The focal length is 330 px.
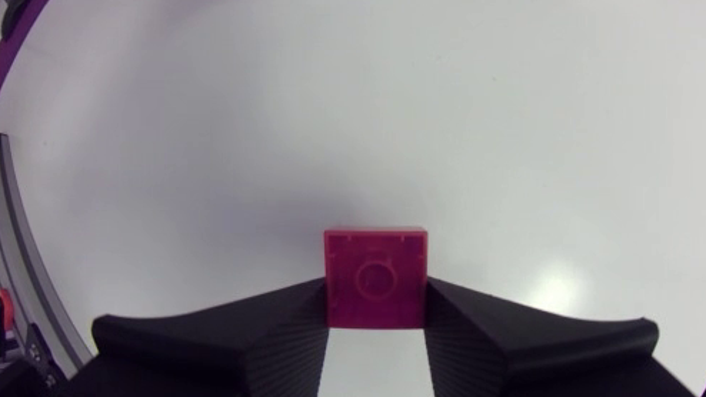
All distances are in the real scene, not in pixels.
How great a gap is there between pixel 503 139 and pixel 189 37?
0.21 m

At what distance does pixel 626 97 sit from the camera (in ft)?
0.48

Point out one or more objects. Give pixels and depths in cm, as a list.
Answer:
- red brick (378, 276): 9.5 cm

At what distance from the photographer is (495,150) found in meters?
0.15

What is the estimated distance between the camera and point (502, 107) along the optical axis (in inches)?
6.16

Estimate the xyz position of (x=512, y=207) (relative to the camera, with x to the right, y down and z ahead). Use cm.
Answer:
(8.1, 0.5, 15.2)

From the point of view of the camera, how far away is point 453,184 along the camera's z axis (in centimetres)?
15.7

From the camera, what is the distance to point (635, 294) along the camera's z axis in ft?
0.45

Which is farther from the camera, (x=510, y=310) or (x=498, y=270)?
(x=498, y=270)

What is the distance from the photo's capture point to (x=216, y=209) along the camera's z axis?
0.564ft

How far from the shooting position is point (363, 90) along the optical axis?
0.547ft

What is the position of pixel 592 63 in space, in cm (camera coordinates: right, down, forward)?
(14.9, -8.6, 15.1)

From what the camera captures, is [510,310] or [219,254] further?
[219,254]

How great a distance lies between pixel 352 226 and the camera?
6.35 inches

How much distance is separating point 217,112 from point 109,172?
4.03 inches
